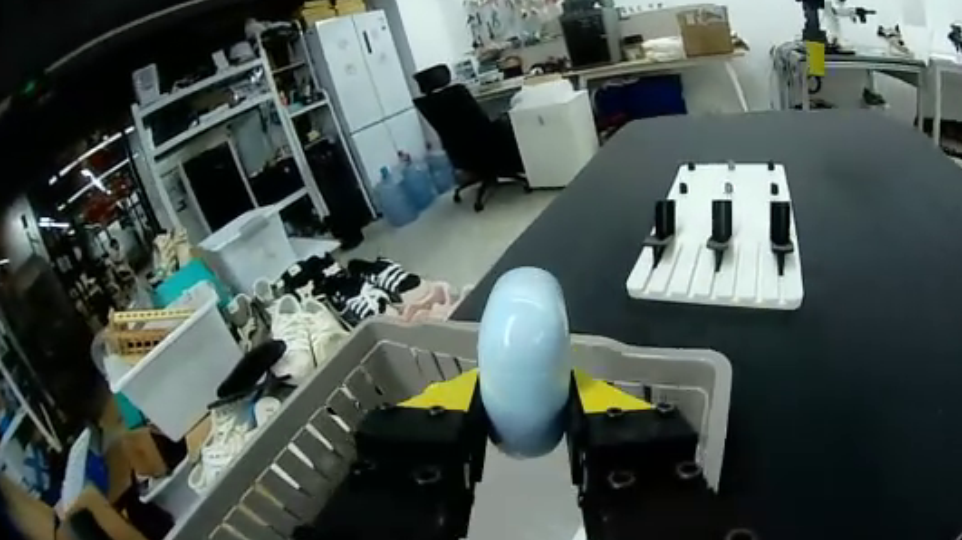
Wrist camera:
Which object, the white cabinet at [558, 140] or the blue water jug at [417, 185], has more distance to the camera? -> the blue water jug
